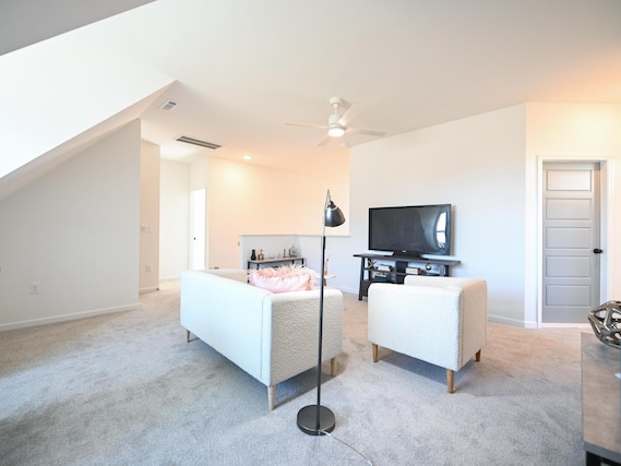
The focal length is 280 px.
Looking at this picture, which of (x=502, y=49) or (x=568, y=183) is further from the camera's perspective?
(x=568, y=183)

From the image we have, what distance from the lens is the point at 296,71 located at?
2708mm

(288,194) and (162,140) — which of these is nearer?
(162,140)

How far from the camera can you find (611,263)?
133 inches

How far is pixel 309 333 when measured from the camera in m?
1.91

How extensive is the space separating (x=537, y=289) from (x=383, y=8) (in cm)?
344

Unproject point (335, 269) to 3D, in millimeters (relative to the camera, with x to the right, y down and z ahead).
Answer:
(468, 683, 5443)

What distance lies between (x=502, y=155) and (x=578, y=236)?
1312 millimetres

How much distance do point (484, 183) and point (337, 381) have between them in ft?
10.4

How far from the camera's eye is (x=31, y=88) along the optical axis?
2.32m

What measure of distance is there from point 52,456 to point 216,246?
4676 millimetres

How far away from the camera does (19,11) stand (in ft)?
3.40

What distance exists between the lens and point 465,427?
1.62 m

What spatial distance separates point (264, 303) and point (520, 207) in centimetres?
339

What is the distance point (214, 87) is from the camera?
303 centimetres

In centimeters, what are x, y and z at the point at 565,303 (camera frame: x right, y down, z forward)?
(307, 85, 352)

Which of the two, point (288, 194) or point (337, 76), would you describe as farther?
point (288, 194)

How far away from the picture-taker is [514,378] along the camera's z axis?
2190 mm

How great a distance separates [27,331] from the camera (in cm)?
291

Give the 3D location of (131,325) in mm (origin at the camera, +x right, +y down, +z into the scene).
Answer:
(-2031, 1047, 3155)

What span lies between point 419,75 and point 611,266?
3.13 metres

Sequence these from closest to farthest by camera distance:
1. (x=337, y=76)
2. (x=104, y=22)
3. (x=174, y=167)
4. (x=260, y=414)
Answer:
(x=260, y=414)
(x=104, y=22)
(x=337, y=76)
(x=174, y=167)

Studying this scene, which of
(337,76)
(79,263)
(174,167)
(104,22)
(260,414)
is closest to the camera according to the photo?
(260,414)
